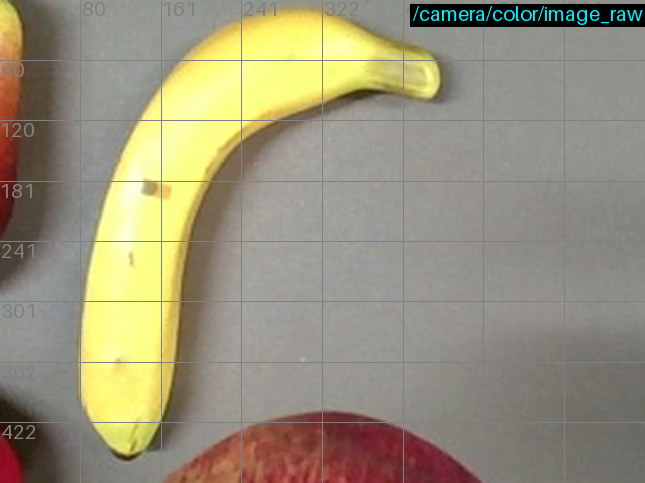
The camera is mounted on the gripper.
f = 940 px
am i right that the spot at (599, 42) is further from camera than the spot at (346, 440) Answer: yes
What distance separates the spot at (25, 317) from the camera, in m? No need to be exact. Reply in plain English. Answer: Along the camera's viewing axis, the spot at (25, 317) is 0.39 m out.
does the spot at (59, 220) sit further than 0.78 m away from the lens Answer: no
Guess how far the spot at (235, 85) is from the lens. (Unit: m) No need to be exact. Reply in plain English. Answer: From where the picture was taken, the spot at (235, 85) is about 0.34 m away.
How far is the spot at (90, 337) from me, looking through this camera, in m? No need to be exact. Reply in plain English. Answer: By my estimate, the spot at (90, 337) is 0.35 m from the camera.
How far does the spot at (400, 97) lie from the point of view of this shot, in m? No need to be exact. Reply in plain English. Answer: The range from the camera to the spot at (400, 97) is 0.37 m.
